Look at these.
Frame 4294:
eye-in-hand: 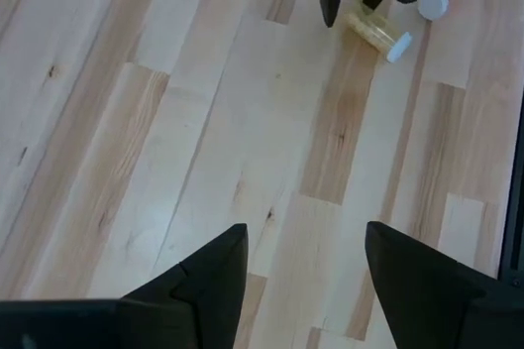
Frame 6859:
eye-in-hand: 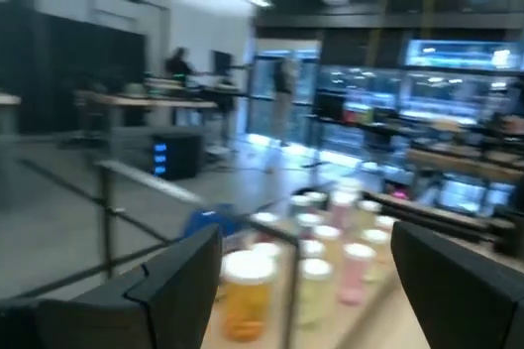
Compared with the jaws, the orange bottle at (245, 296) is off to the left.
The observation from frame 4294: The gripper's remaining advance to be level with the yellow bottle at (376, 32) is 9.4 inches.
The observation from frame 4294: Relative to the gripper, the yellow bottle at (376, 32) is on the right.
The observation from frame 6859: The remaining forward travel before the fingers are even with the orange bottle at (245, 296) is 4.8 inches.
